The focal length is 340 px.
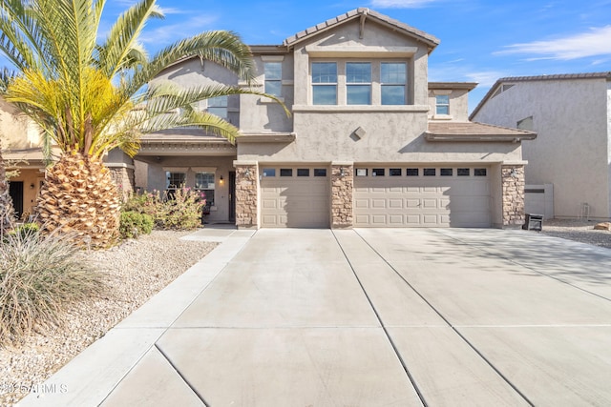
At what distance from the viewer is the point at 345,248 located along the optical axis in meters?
9.52

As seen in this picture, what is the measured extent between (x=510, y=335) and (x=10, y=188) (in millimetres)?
21568

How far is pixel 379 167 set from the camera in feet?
45.1

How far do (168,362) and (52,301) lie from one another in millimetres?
1870

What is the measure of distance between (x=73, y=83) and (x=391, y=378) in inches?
332

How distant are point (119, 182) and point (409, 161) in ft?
37.4

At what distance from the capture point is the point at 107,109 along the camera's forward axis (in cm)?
802

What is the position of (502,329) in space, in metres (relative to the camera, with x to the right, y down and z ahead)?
(2.43, 1.55, 4.24)

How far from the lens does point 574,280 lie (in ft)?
21.0

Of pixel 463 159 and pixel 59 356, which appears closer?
pixel 59 356

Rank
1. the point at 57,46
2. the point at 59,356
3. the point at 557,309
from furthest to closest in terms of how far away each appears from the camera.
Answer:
1. the point at 57,46
2. the point at 557,309
3. the point at 59,356

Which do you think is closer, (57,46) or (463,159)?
(57,46)

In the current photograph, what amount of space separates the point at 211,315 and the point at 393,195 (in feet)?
34.1

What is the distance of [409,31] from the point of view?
42.9ft

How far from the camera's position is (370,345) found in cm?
382

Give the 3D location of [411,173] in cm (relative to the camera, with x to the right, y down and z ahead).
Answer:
(426, -118, 1376)

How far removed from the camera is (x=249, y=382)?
3.12m

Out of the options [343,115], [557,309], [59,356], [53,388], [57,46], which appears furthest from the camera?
[343,115]

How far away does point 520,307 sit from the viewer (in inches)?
196

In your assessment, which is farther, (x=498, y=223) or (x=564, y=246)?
(x=498, y=223)

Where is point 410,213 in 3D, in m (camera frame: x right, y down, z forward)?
(4.20, 0.38, 13.68)

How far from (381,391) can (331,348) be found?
0.85m

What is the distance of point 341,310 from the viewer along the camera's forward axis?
488 cm
